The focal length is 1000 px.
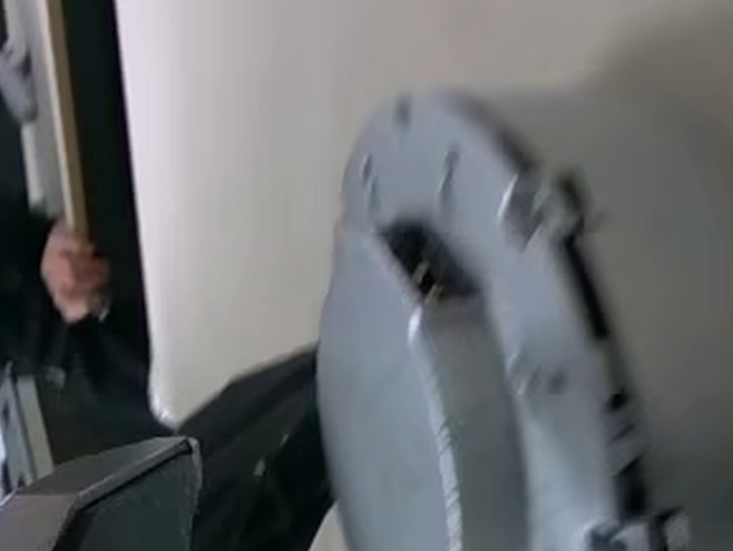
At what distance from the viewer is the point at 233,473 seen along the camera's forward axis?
177 millimetres

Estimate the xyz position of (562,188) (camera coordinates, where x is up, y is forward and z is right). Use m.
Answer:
(0.008, 0.096, 0.019)

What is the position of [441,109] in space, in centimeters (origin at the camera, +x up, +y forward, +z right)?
(1.8, 10.8, 0.8)

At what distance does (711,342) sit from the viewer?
9.1cm

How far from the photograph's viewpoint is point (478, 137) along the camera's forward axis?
10.2 centimetres

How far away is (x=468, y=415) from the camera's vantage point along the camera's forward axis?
0.340ft

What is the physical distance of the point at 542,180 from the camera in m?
0.097

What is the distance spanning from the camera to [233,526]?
0.176m

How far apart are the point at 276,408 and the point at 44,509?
0.362 ft

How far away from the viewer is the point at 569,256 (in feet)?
0.303

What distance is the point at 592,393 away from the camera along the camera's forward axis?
0.285 feet

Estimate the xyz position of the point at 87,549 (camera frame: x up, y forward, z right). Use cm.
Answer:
(-2.0, 7.3, -2.0)

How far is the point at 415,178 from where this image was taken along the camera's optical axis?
113 mm
